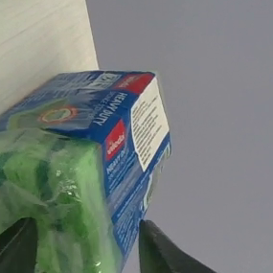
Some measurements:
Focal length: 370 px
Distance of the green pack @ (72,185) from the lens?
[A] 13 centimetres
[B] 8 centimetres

[A]

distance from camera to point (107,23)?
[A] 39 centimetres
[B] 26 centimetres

[A]

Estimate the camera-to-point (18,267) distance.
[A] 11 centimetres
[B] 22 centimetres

[A]

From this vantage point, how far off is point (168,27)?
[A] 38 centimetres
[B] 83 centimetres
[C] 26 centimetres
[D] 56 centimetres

[A]

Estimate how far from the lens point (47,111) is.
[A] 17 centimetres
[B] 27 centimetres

[A]

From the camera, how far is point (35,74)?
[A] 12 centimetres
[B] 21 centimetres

[B]

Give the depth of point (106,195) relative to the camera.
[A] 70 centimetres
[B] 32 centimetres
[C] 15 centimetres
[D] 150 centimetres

[C]

